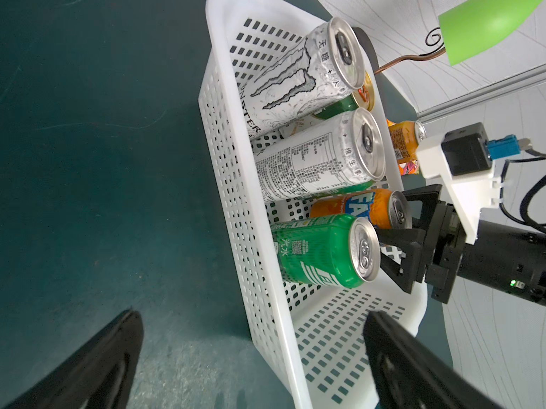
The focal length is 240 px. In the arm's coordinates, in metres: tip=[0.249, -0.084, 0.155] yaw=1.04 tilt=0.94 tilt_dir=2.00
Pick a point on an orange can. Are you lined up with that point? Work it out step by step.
Orange can: pixel (381, 205)
Going straight down, the gripper lands at: (150, 287)
Gap right in the picture ≈ 0.196 m
Gap up in the picture ≈ 0.073 m
Picture right, in the arm's axes = (cos(yaw), sin(yaw)) = (cos(1.04), sin(1.04)) = (0.506, 0.862)
Picture up, in the arm's axes = (-sin(yaw), cos(yaw)) = (-0.862, 0.506)
Move = gap right × picture right + gap up × picture up = 0.196 × (0.506, 0.862) + 0.073 × (-0.862, 0.506) = (0.036, 0.206) m
Target = tip + move = (0.249, -0.084) + (0.036, 0.206) = (0.285, 0.122) m
Length of the move = √(0.036² + 0.206²) = 0.209 m
Lined up (within 0.02 m)? 0.209 ≥ 0.02, so no
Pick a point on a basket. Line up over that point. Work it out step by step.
Basket: pixel (305, 320)
Going straight down, the gripper lands at: (150, 287)
Gap right in the picture ≈ 0.184 m
Gap up in the picture ≈ -0.047 m
Picture right, in the arm's axes = (cos(yaw), sin(yaw)) = (cos(1.04), sin(1.04)) = (0.506, 0.862)
Picture up, in the arm's axes = (-sin(yaw), cos(yaw)) = (-0.862, 0.506)
Move = gap right × picture right + gap up × picture up = 0.184 × (0.506, 0.862) + (-0.047) × (-0.862, 0.506) = (0.134, 0.135) m
Target = tip + move = (0.249, -0.084) + (0.134, 0.135) = (0.383, 0.051) m
Length of the move = √(0.134² + 0.135²) = 0.190 m
Already lined up (within 0.02 m)? 0.190 ≥ 0.02, so no
